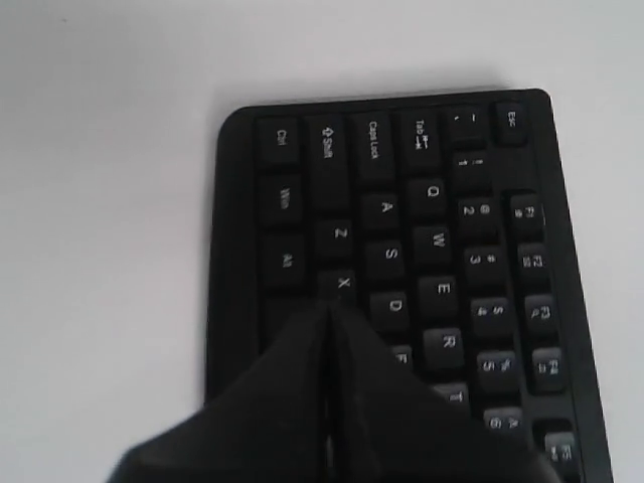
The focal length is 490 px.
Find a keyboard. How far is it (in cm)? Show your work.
Pixel: (417, 210)
Edge pixels: (209, 307), (579, 285)
Apparent size = √((579 − 209)² + (307 − 285)²) = 371 px
Real size ≈ 14.3 cm
Depth = focal length × real size / apparent size = 490 × 14.3 / 371 = 18.9 cm
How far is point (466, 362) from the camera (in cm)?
18.5
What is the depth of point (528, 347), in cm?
18.6
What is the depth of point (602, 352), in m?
0.209
